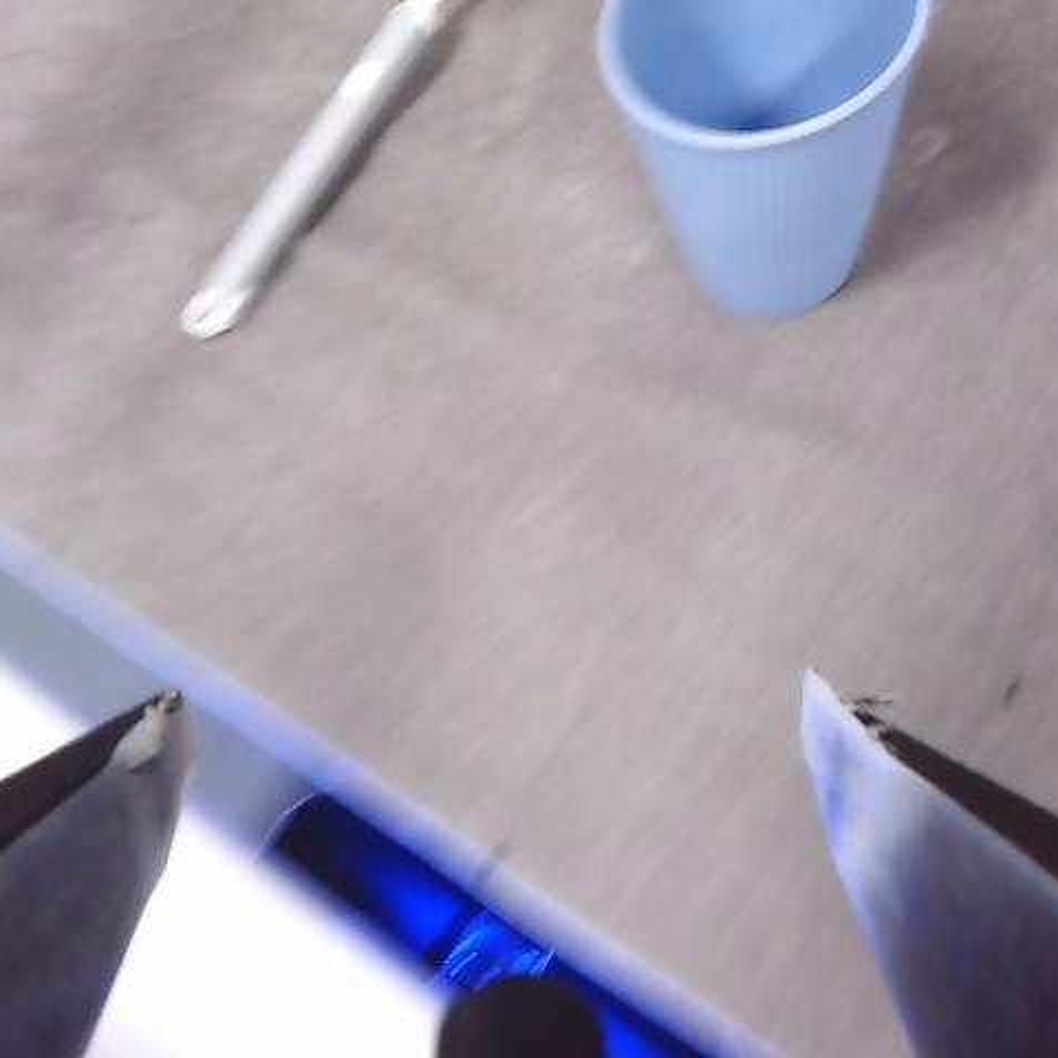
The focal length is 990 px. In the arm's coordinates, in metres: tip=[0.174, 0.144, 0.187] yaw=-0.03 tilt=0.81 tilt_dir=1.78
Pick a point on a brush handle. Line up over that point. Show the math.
Brush handle: pixel (311, 170)
Going straight down, the gripper lands at: (646, 851)
Offset right in the picture ≈ -0.123 m
Offset up in the picture ≈ 0.269 m
Picture right, in the arm's axes = (cos(yaw), sin(yaw)) = (cos(-0.03), sin(-0.03)) = (1.000, -0.030)
Picture up, in the arm's axes = (-sin(yaw), cos(yaw)) = (0.030, 1.000)
Move = offset right · picture right + offset up · picture up = -0.123 · (1.000, -0.030) + 0.269 · (0.030, 1.000) = (-0.115, 0.273) m
New position = tip + move = (0.174, 0.144) + (-0.115, 0.273) = (0.059, 0.417) m
Length of the move = √((-0.115)² + 0.273²) = 0.296 m
Lined up before the move (within 0.02 m)? 0.296 ≥ 0.02, so no
